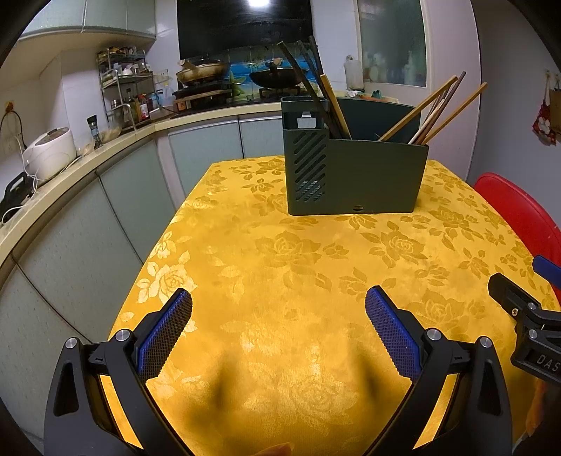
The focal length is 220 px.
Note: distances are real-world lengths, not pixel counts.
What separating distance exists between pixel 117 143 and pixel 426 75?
1.22 m

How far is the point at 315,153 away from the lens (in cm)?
25.8

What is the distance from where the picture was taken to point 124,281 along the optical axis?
0.66 meters

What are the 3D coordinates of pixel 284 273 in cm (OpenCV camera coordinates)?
(0.6, 4.6, 23.2)

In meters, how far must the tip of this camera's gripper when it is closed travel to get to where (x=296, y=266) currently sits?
0.11

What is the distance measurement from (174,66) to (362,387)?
176.5cm

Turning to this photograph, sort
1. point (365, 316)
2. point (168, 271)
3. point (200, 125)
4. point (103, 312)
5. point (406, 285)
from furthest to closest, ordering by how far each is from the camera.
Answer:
point (200, 125) → point (103, 312) → point (168, 271) → point (406, 285) → point (365, 316)

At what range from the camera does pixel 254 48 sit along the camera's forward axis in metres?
1.04

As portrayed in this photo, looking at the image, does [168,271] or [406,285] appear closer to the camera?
[406,285]

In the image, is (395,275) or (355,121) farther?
(355,121)

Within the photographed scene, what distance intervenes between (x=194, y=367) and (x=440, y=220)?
1.278 feet

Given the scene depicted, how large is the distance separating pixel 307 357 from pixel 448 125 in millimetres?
949

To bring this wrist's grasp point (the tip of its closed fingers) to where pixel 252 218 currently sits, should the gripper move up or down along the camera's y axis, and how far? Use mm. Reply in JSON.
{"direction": "up", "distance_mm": 52}

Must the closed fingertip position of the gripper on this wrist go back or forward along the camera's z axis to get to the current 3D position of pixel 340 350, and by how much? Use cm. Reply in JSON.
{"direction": "forward", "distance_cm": 2.6}

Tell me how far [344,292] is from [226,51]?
61.14 inches

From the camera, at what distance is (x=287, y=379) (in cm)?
14.1

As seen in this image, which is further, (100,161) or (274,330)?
(100,161)

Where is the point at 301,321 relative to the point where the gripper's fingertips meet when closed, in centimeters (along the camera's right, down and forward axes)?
(2.1, 4.9, 5.3)

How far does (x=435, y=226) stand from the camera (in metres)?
0.27

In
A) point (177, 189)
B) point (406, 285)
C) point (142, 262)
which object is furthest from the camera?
point (177, 189)

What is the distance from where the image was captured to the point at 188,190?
1.08 m

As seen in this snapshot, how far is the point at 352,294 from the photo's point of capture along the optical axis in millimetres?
202

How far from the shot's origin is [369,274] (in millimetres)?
220

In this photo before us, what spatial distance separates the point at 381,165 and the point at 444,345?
25.4 centimetres

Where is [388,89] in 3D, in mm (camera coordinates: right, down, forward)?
(567, -724, 831)

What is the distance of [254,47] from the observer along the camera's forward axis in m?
1.03

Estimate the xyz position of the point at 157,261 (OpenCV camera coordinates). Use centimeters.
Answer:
(-16.3, 4.2, 25.6)
